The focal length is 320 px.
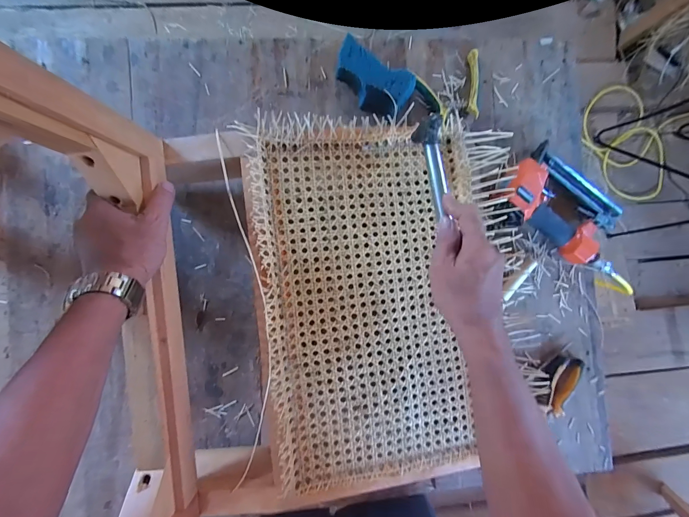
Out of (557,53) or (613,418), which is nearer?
(557,53)

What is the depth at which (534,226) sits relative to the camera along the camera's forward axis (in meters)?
0.57

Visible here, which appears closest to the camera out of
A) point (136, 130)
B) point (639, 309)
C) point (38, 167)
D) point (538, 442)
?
point (538, 442)

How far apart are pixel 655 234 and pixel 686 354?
593 mm

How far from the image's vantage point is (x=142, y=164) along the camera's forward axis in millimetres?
379

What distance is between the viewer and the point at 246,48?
55.8 centimetres

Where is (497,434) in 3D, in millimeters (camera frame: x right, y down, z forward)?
(142, 163, 296)

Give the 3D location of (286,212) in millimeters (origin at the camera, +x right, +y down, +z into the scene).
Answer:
(-76, -61, 421)

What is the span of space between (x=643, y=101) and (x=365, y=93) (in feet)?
4.55

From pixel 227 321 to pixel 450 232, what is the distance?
1.264 feet

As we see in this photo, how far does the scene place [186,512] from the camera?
0.38 m

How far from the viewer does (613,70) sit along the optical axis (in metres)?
1.29

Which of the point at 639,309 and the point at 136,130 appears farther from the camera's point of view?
the point at 639,309

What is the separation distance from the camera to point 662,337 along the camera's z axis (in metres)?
1.40

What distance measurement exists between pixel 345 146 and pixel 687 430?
192.6 cm

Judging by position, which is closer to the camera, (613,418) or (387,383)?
(387,383)

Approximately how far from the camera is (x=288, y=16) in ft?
4.50

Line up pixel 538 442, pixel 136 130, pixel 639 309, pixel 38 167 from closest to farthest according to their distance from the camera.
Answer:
pixel 538 442 < pixel 136 130 < pixel 38 167 < pixel 639 309

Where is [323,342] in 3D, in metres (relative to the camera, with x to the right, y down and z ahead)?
(-0.028, 0.111, 0.423)

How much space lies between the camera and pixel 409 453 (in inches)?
17.23

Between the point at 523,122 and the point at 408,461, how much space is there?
59.6 cm

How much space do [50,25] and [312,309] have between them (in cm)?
183.5

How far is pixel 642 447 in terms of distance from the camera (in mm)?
1371
